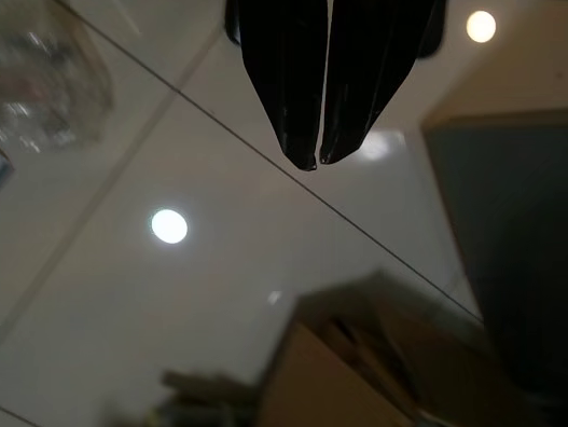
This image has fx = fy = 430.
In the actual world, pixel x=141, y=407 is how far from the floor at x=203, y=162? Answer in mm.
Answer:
491
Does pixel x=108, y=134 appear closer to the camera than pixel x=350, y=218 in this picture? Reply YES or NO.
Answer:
YES
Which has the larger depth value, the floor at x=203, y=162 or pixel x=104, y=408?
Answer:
pixel x=104, y=408
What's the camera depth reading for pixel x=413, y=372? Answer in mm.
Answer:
581
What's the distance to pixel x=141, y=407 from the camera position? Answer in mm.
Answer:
811
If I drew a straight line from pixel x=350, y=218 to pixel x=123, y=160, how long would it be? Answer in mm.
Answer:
399
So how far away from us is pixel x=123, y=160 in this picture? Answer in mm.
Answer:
661
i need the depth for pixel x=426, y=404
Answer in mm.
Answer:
506
